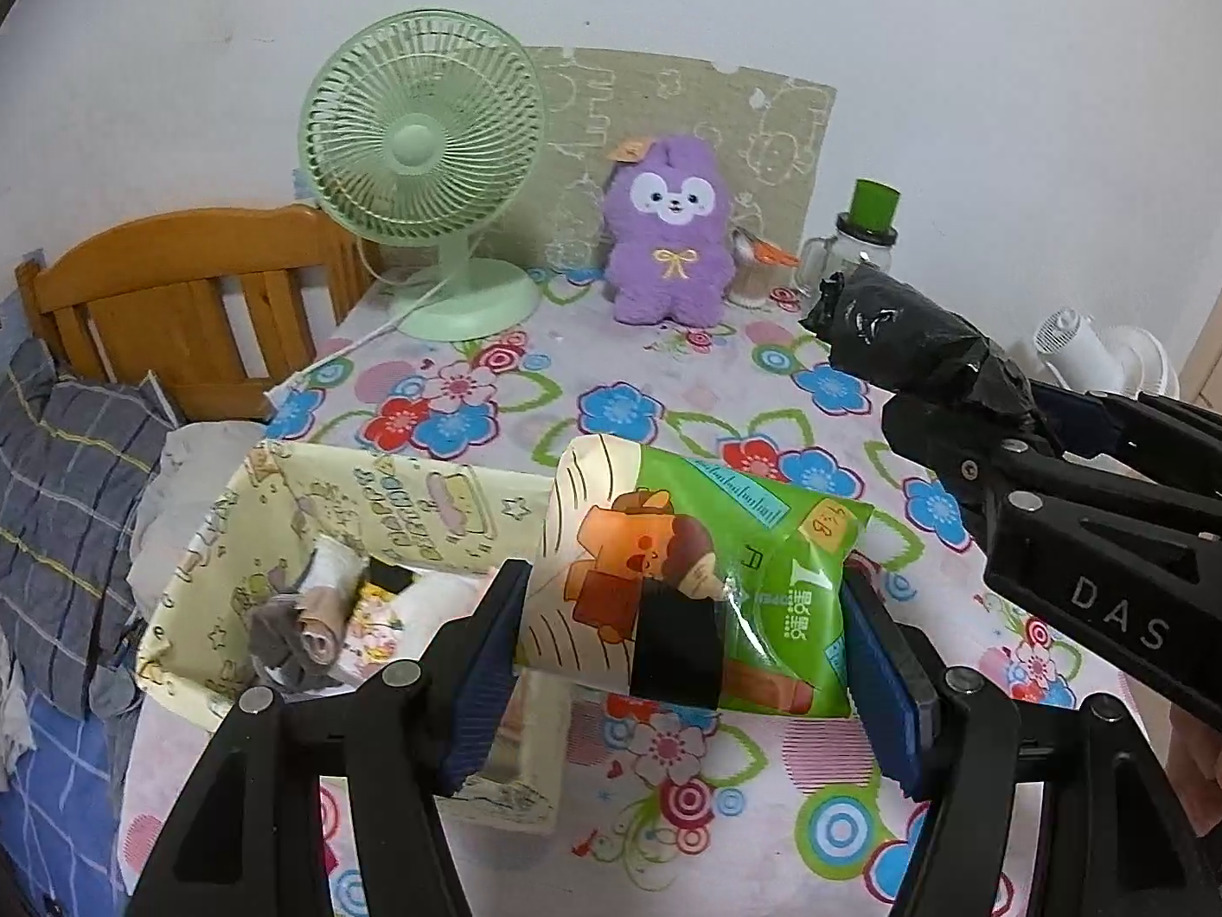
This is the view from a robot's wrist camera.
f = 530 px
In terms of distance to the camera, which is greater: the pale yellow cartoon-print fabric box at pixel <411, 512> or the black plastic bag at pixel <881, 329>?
The pale yellow cartoon-print fabric box
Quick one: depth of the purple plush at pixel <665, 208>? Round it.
0.53 m
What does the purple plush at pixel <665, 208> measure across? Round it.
0.13 m
